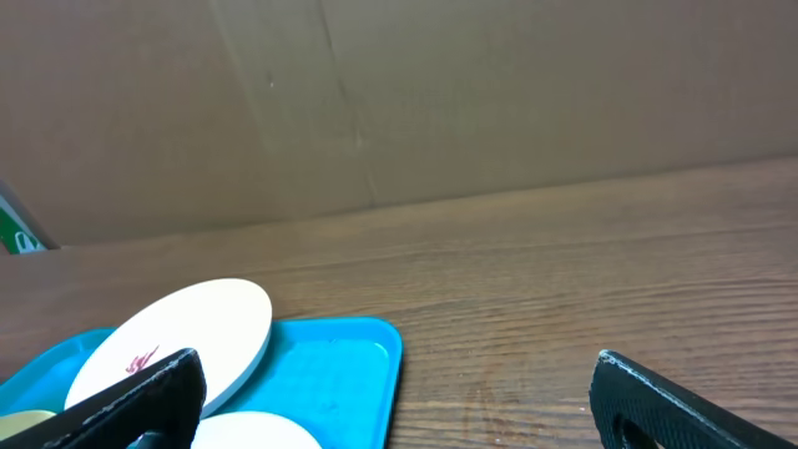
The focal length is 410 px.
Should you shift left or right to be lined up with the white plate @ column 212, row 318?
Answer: left
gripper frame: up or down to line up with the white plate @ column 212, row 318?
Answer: down
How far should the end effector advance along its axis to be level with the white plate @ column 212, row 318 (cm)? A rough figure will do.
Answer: 28cm
